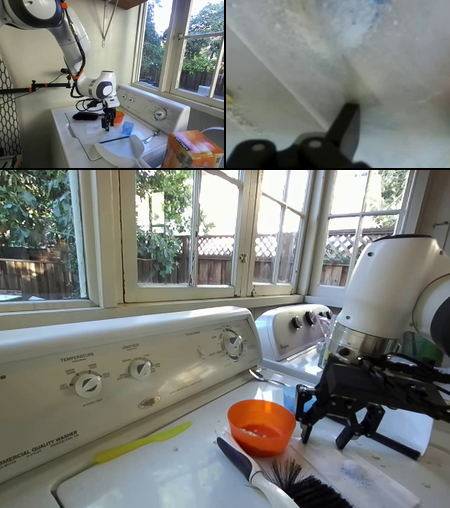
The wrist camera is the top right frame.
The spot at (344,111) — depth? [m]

Roughly 0.149 m.

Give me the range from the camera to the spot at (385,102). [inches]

It's about 6.3 in away.

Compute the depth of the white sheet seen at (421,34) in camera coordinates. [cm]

Roughly 14.8 cm from the viewpoint.

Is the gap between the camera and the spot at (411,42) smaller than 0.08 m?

no

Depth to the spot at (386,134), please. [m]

I'd say 0.168 m.

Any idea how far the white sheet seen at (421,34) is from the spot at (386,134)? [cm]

The distance is about 5.3 cm.

